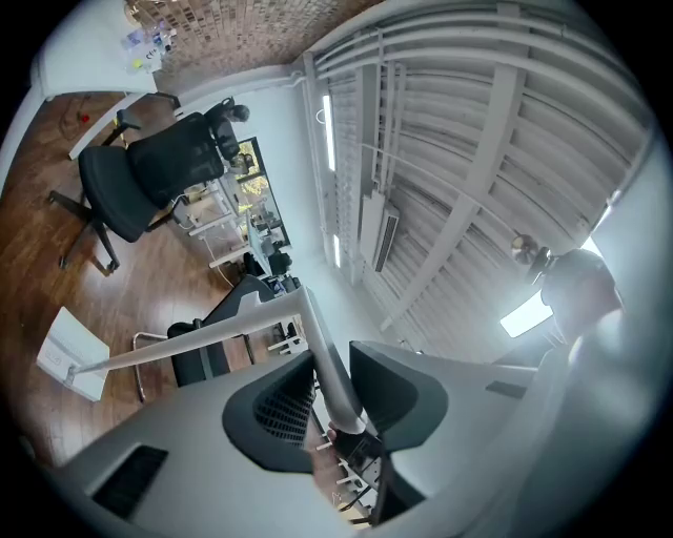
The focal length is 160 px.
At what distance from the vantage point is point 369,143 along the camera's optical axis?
1.950 metres

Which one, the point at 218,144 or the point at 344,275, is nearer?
the point at 218,144

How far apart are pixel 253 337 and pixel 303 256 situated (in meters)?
3.673

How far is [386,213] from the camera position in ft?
7.164

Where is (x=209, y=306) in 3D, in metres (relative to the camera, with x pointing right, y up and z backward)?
(-1.521, -0.530, -1.652)

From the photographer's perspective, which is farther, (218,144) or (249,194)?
(249,194)

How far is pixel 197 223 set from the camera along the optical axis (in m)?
1.879

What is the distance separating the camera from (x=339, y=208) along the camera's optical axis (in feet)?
14.891

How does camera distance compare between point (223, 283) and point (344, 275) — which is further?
point (344, 275)

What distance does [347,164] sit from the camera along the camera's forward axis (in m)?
3.129

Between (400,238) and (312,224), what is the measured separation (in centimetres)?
323.7

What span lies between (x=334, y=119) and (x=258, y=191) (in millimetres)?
2529

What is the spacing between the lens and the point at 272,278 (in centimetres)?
387.4

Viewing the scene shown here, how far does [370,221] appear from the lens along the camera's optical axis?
8.627 ft

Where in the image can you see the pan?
(73,352)

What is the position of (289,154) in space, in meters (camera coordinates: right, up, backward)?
(-0.995, 2.558, -3.226)

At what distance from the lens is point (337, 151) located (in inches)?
126.91

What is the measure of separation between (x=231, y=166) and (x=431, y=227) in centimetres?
313.5

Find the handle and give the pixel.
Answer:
(328, 363)
